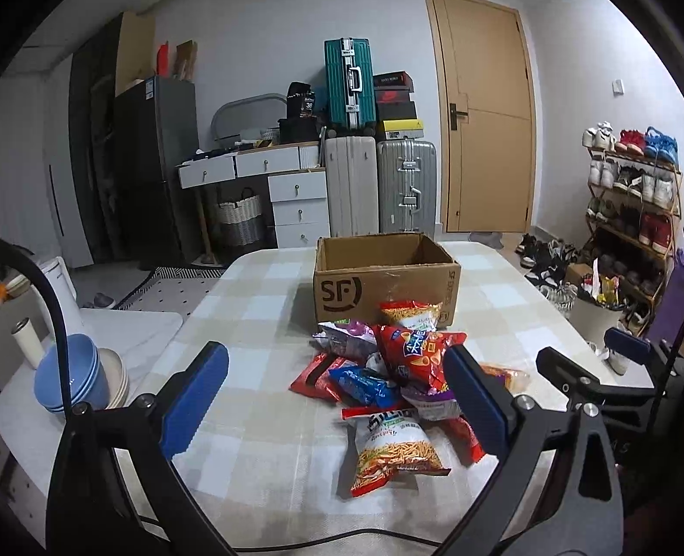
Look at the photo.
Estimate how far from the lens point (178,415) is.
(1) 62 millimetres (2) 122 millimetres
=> 1
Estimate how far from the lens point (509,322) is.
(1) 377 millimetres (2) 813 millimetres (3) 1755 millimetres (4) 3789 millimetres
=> 1
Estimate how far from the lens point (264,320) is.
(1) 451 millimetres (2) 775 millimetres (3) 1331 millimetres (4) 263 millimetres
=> 1
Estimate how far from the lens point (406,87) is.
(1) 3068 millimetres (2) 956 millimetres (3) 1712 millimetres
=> 3
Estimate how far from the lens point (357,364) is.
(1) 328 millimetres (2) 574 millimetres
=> 1
